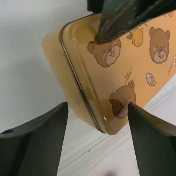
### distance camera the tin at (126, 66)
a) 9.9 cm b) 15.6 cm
b)

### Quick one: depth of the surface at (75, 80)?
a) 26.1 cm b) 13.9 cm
b)

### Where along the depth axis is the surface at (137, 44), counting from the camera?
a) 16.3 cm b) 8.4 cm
a)

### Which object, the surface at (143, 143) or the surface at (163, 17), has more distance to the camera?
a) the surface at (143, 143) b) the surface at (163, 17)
b)

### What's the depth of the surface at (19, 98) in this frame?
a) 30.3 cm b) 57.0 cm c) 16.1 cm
c)

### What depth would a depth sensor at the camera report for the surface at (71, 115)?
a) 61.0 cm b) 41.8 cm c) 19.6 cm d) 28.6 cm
c)

